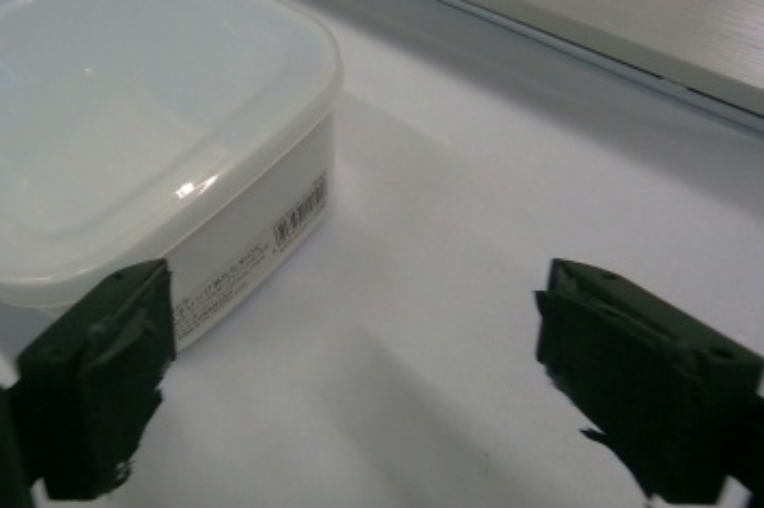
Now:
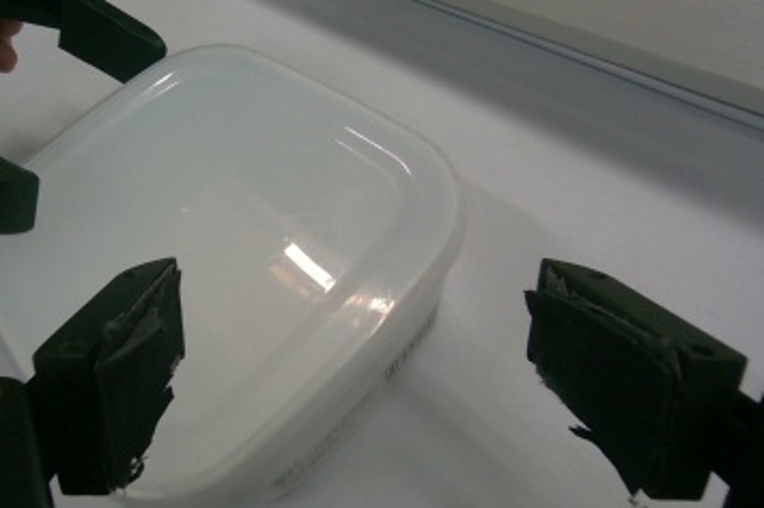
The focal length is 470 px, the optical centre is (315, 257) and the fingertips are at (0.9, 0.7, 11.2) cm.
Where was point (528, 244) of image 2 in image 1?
[428, 158]
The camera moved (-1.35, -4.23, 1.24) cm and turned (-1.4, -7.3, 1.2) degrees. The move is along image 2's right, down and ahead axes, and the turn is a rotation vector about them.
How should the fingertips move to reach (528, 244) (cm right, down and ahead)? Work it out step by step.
Match in image 1: (428, 158)
Lens distortion: small
With the camera's turn undone = (428, 158) rotated by (1.4, 7.3, -1.2) degrees = (492, 139)
Shift in y = 139 − 244 = -105 px
Pixels from centre = 139 − 257 = -118 px
Depth = (focal length × move down − pixels from centre × move ahead) ÷ shift = (470 × (-4.23) − (-118) × 1.24) ÷ (-105) = (-1988.1 − (-146.32)) ÷ (-105) = -1841.78 ÷ (-105) = 17.5 cm
Right of the camera = (x − centre x) × depth ÷ focal length = (528 − 315) × 17.5 ÷ 470 = 7.9 cm
Down from the camera = (y − centre y) × depth ÷ focal length = (244 − 257) × 17.5 ÷ 470 = -0.5 cm
Offset = (right, down, depth) − fingertips = (7.9, -0.5, 17.5) − (0.9, 0.7, 11.2) = (7.0, -1.2, 6.3) cm
Is that point where the fingertips would close? no
